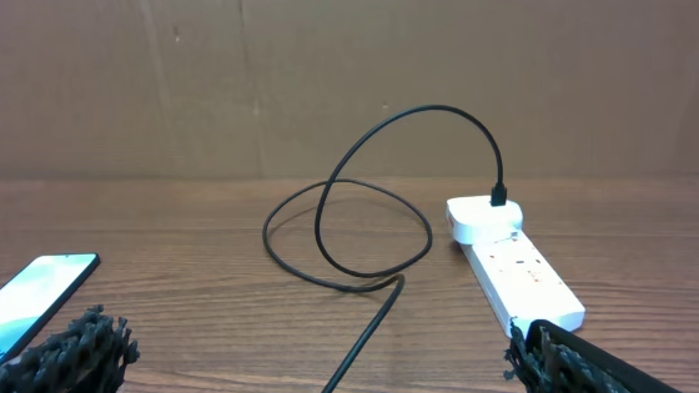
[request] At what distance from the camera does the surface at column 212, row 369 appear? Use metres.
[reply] 0.311 metres
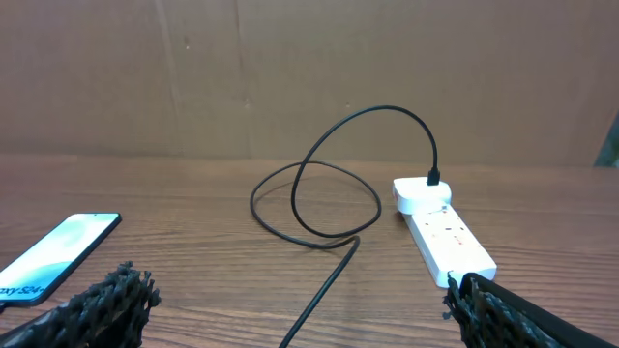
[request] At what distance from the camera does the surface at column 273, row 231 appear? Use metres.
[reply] 0.416 metres
